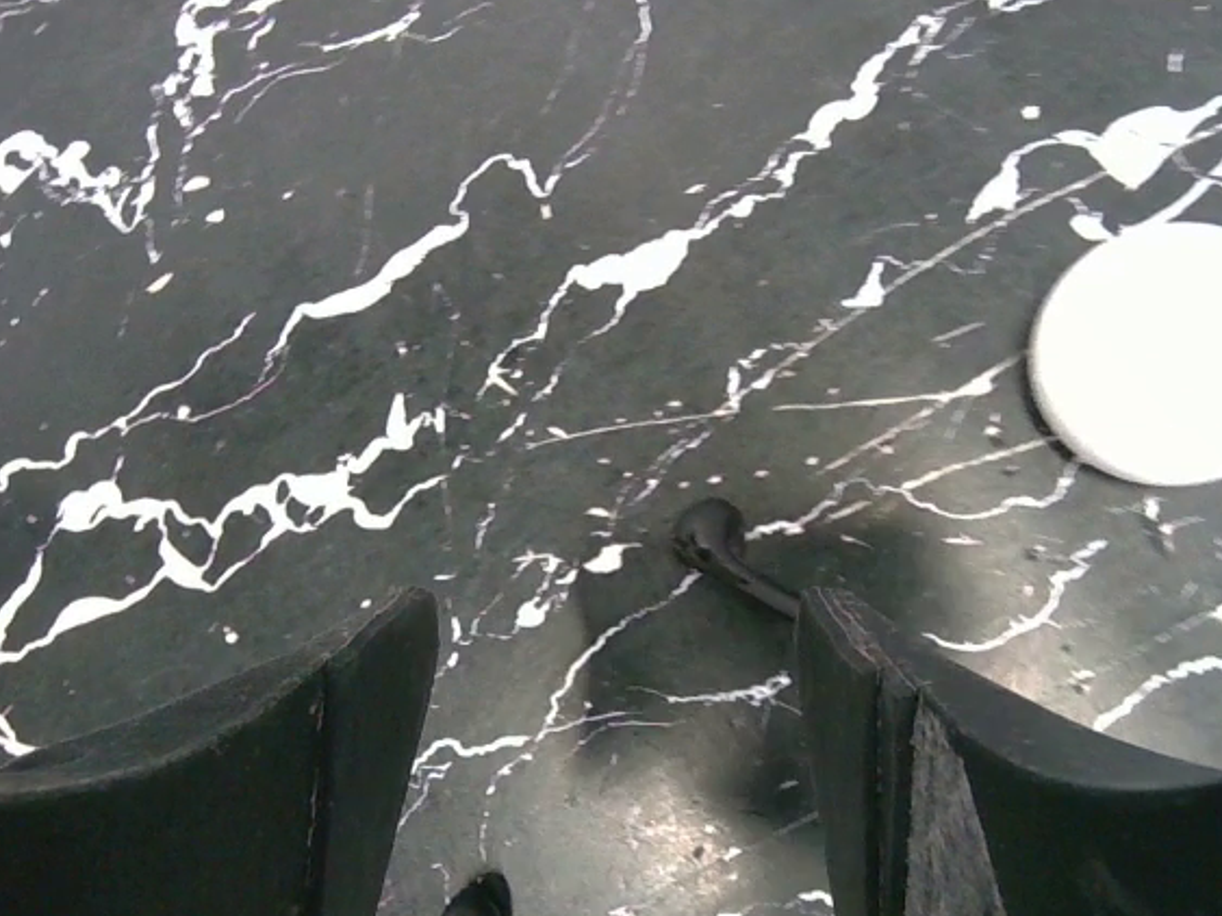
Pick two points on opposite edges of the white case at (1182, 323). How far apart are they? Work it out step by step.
True span ≈ 5.0 cm
Opposite edges: (1164, 485), (1194, 221)
Span in the image = √((1194 − 1164)² + (485 − 221)²) = 266 px
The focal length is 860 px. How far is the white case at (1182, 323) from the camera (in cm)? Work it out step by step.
Distance = focal length × true span / span in the image = 860 × 5.0 / 266 = 16.2 cm
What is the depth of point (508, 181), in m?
0.21
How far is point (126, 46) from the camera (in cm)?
23.9
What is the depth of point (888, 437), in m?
0.18
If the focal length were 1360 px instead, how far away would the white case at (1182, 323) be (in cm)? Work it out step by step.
Distance = focal length × true span / span in the image = 1360 × 5.0 / 266 = 25.6 cm
